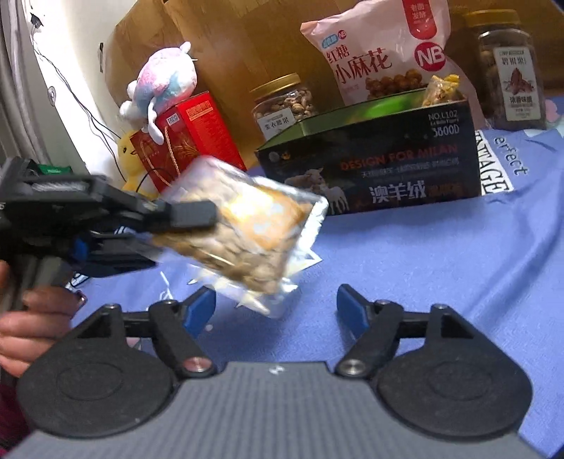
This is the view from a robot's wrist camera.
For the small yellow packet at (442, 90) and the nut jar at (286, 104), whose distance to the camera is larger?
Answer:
the nut jar
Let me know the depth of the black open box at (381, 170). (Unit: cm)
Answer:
19.9 centimetres
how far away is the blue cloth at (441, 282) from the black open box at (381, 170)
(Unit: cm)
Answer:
10.5 centimetres
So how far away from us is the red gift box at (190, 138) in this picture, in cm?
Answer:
45.2 centimetres
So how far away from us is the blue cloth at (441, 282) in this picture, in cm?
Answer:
13.1 centimetres
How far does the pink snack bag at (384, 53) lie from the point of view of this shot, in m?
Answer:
0.273 metres
